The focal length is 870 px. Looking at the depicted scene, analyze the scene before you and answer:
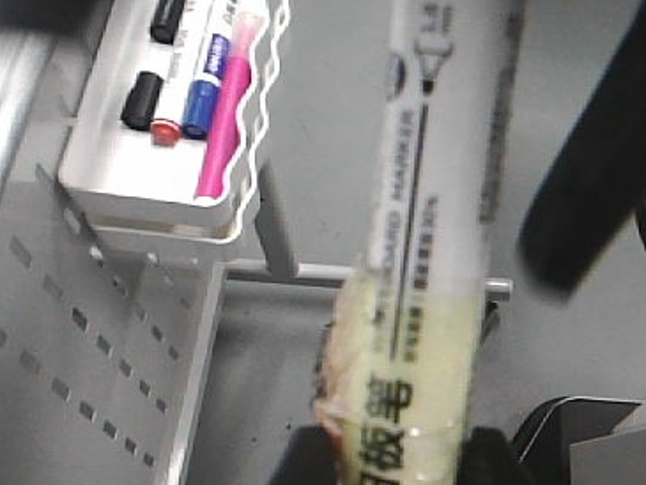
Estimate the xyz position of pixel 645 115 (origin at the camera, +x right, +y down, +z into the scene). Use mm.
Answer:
(36, -14, 94)

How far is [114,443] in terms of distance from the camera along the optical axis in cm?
55.9

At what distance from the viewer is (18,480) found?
426 millimetres

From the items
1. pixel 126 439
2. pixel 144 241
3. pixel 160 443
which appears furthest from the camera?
pixel 160 443

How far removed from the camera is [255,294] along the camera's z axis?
1214mm

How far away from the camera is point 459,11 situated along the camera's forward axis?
0.300ft

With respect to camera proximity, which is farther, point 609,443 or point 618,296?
point 618,296

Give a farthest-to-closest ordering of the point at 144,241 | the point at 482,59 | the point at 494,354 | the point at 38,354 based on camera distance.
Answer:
the point at 494,354, the point at 144,241, the point at 38,354, the point at 482,59

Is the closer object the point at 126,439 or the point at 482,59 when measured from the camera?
the point at 482,59

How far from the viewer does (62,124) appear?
45.5 centimetres

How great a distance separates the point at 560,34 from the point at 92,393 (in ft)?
3.605

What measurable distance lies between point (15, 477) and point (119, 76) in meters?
0.213

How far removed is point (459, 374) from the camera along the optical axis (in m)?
0.100

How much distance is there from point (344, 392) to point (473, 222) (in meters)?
0.025

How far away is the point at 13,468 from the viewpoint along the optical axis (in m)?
0.420

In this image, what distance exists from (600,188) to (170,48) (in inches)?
16.93

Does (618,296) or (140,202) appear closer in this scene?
(140,202)

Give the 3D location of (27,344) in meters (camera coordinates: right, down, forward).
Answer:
(-0.139, 0.048, 0.429)

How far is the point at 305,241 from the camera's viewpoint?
48.88 inches

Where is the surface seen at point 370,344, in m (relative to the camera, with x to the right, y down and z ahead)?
(0.005, 0.012, 0.100)

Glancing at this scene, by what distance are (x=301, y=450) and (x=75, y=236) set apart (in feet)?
1.293

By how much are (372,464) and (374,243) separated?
0.026m

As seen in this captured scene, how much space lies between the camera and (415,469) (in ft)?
0.330
